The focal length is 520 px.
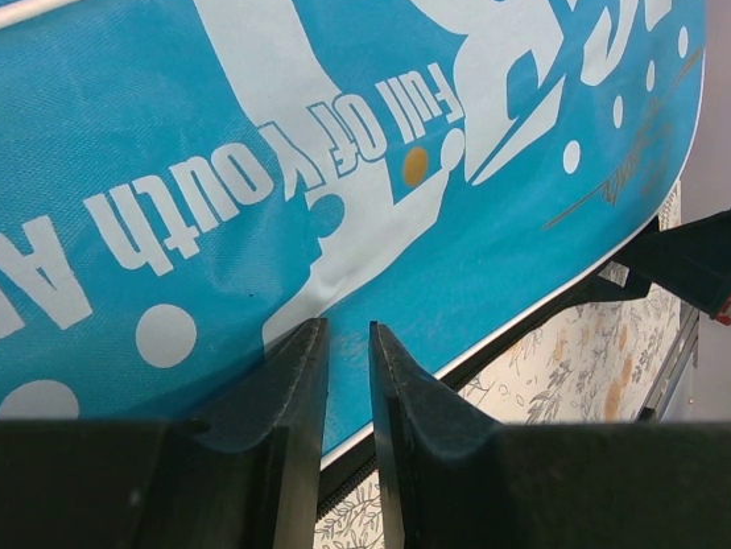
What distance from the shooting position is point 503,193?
0.21 m

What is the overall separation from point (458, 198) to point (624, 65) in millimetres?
159

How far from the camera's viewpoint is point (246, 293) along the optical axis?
0.13 meters

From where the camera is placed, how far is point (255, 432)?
0.07 metres

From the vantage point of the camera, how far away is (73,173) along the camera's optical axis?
0.10m

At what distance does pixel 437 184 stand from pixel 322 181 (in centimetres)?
4.9

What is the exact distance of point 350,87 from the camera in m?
0.14

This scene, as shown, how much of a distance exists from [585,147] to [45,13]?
0.782 feet

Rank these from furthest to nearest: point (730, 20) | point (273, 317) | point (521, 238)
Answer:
point (730, 20) → point (521, 238) → point (273, 317)

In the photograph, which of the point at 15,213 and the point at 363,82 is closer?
the point at 15,213

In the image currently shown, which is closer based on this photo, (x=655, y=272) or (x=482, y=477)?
(x=482, y=477)

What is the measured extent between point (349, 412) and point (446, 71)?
11.4cm

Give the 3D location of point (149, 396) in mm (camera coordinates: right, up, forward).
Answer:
(-49, -28, 115)

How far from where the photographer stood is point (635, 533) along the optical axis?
0.03m

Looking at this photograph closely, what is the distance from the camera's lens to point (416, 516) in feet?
0.19

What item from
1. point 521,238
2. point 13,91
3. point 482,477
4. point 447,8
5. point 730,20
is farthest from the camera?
point 730,20

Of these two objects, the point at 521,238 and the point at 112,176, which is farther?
the point at 521,238

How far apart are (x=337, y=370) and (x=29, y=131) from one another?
10.4cm

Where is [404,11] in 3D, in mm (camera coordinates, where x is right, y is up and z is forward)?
(11, 78, 151)

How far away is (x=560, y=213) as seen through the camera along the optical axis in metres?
0.26

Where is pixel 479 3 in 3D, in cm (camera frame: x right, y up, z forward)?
(3.8, 9.1, 17.3)

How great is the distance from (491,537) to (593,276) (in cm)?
34.6

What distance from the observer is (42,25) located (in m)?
0.09
